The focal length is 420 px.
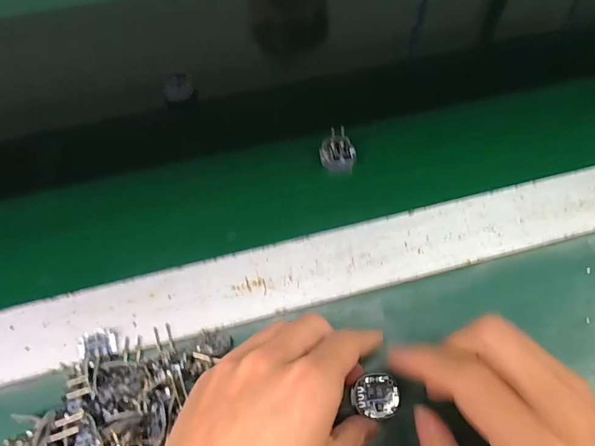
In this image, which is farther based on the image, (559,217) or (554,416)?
(559,217)

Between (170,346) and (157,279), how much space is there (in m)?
0.049

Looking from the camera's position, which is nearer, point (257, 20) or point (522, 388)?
point (522, 388)

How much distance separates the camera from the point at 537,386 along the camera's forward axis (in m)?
0.168

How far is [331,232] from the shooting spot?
0.310 metres

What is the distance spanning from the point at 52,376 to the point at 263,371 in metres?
0.172

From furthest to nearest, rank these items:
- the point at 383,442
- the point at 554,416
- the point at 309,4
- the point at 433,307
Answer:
1. the point at 309,4
2. the point at 433,307
3. the point at 383,442
4. the point at 554,416

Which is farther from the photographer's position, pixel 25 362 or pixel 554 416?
pixel 25 362

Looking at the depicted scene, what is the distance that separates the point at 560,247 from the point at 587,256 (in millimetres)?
19

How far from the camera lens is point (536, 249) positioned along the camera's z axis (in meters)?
0.292

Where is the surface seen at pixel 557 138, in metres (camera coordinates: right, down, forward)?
(0.282, -0.092, 0.429)

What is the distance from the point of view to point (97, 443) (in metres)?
0.241

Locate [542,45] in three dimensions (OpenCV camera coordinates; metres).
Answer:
(0.481, -0.349, 0.779)

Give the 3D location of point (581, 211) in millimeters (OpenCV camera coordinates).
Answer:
(216, -9, 299)

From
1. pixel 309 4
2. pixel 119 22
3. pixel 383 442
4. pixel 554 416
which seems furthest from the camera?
pixel 309 4

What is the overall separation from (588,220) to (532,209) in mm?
42

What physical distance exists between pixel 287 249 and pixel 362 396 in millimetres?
113

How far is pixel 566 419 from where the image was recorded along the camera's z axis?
16.0cm

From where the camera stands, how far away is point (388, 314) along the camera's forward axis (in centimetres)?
28.4

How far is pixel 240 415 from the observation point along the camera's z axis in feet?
0.572

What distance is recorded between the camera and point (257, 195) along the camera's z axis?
0.785 metres

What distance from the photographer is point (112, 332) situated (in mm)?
287

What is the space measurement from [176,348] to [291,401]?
0.445ft
